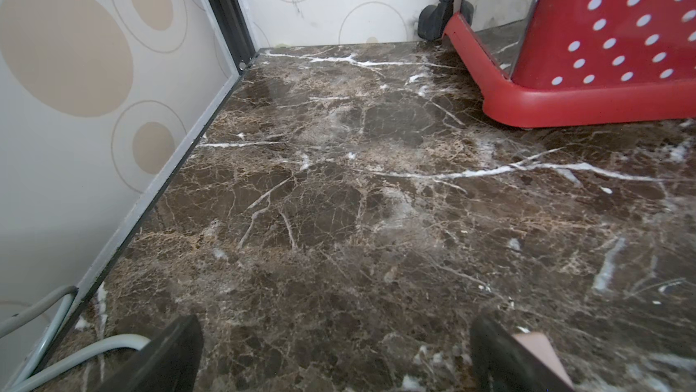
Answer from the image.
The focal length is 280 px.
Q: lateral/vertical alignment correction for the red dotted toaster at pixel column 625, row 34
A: 18.5 cm right, then 8.3 cm up
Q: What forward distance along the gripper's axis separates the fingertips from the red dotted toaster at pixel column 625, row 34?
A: approximately 13.1 cm
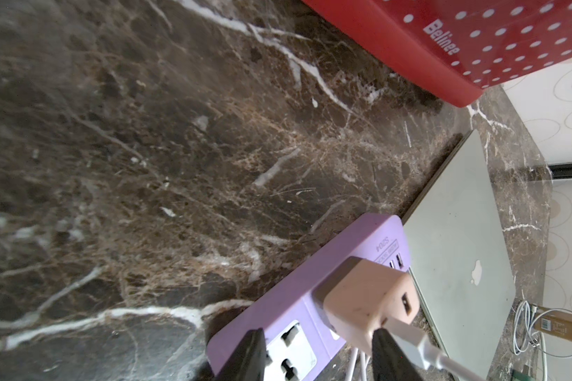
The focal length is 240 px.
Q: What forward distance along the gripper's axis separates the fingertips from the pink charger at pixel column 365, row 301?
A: approximately 2.5 cm
